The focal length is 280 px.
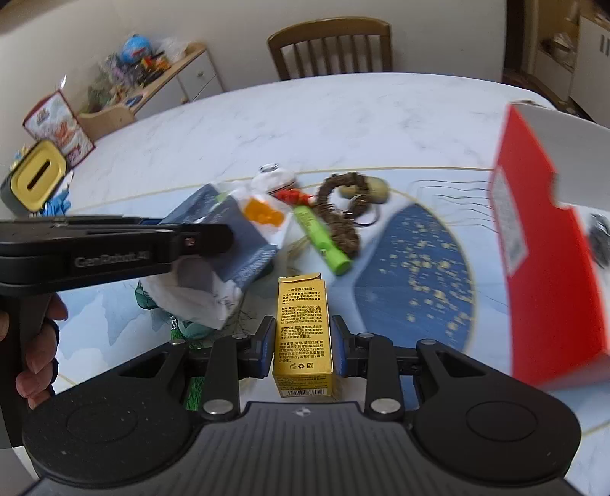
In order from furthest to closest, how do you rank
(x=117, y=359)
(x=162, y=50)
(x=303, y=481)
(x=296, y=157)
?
(x=162, y=50), (x=296, y=157), (x=117, y=359), (x=303, y=481)

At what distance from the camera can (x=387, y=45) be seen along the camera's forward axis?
78.7 centimetres

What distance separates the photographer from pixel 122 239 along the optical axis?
0.10 m

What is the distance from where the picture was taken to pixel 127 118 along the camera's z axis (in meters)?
0.62

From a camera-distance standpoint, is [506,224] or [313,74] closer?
[506,224]

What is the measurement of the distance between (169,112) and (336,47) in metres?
0.71

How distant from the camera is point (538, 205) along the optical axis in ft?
0.47

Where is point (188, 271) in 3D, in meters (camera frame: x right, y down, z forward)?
(-0.066, 0.009, 0.155)

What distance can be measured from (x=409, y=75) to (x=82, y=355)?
0.68 metres

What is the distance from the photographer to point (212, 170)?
1.233ft

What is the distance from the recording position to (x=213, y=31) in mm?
890

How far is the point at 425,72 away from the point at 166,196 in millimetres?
1169

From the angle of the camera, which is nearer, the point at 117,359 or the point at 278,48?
the point at 117,359

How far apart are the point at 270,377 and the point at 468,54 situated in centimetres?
135.0

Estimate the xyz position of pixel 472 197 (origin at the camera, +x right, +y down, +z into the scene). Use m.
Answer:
(0.177, -0.060, 0.256)

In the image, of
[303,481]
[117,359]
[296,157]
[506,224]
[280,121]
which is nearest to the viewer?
[303,481]

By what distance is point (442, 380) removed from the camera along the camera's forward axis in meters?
0.06

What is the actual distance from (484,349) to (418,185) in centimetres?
18.0

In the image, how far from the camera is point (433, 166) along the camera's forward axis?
0.955ft

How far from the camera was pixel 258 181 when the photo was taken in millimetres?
295

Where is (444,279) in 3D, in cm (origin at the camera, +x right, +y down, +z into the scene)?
(11.9, 2.0, 21.8)

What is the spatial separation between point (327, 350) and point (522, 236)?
0.17 metres

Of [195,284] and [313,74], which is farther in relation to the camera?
[313,74]
